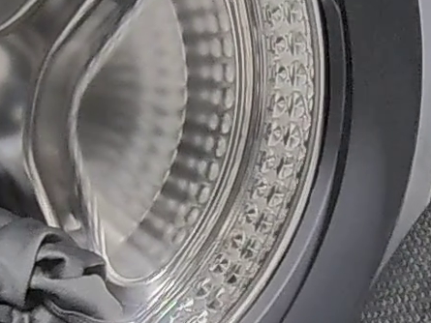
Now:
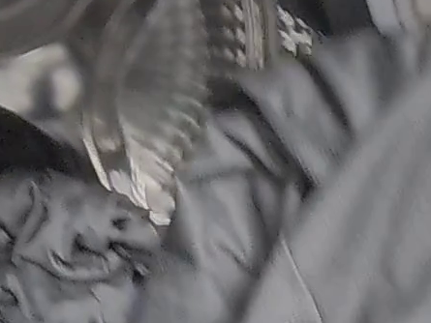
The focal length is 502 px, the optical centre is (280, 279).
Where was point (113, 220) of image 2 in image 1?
[39, 261]
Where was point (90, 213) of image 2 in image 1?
[8, 249]
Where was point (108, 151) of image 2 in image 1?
[60, 189]
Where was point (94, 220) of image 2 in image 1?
[12, 259]
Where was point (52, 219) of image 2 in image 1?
out of view
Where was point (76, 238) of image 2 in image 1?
out of view
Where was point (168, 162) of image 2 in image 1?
[136, 211]
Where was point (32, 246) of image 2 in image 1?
out of view
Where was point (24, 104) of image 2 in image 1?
out of view
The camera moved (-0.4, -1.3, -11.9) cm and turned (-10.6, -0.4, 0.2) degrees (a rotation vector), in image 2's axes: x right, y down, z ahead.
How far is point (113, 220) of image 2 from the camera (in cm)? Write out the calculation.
Match in image 1: (39, 261)
Lens distortion: too large to triangulate
Depth by eye ~ 38.2 cm
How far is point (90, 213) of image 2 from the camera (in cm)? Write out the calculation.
Match in image 1: (8, 249)
Lens distortion: too large to triangulate
Depth by eye ~ 36.9 cm
